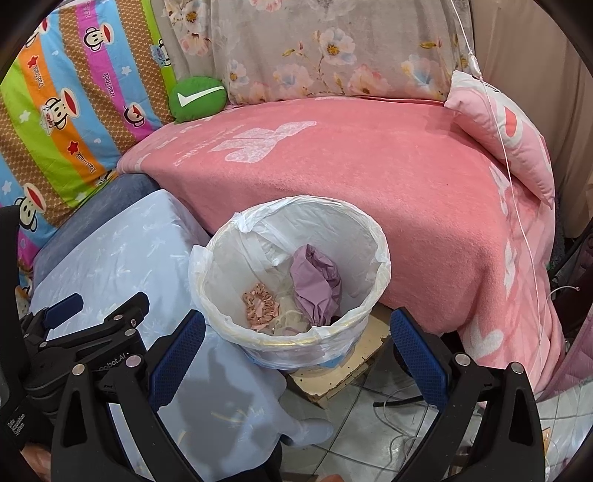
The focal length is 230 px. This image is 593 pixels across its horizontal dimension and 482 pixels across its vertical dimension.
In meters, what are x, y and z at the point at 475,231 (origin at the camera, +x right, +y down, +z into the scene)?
(0.236, -0.024, 0.238)

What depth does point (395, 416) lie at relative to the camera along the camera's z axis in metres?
0.653

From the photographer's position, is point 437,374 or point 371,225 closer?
point 437,374

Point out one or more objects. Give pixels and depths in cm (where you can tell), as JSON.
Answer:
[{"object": "lined trash bin", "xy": [293, 282]}, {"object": "pink scrunchie", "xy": [259, 306], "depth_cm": 41.2}, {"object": "pink blanket", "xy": [371, 167], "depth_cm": 36.0}, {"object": "crumpled purple wrapper", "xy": [315, 286], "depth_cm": 39.3}]

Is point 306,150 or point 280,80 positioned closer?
point 306,150

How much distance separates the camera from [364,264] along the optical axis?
341 mm

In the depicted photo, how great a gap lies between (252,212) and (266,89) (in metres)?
0.961

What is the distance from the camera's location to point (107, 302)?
289 mm

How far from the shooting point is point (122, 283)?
1.034 feet

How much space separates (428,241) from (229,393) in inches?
12.06

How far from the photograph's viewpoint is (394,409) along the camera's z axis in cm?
67.6

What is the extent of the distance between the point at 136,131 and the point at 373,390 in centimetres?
167.0

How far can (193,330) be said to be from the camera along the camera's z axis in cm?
9.7

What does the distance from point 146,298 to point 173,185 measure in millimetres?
591

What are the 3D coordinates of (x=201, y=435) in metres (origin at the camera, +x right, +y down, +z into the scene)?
(-0.095, 0.182, 0.155)

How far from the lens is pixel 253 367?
0.215 meters

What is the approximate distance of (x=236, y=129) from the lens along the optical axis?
26.26 inches

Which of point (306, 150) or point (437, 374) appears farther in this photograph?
point (306, 150)
